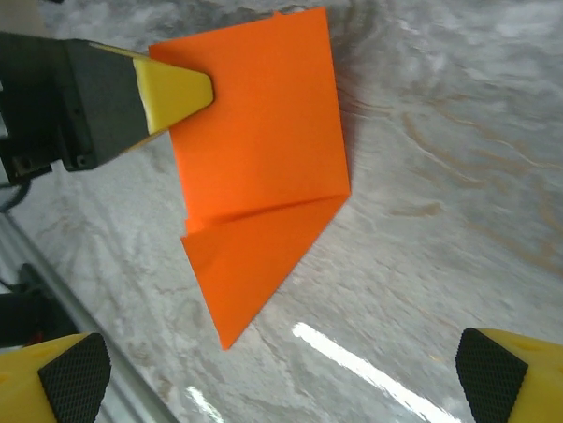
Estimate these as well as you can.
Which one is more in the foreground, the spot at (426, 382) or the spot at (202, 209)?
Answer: the spot at (426, 382)
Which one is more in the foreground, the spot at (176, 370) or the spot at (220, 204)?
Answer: the spot at (220, 204)
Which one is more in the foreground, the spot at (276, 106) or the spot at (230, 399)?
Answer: the spot at (276, 106)
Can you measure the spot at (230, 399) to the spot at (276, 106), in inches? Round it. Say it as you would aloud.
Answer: seven inches
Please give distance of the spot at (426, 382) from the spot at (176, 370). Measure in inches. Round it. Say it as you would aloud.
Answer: seven inches
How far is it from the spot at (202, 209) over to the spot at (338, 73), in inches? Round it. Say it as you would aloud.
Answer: four inches
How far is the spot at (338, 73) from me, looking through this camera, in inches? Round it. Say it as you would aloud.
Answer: eight inches
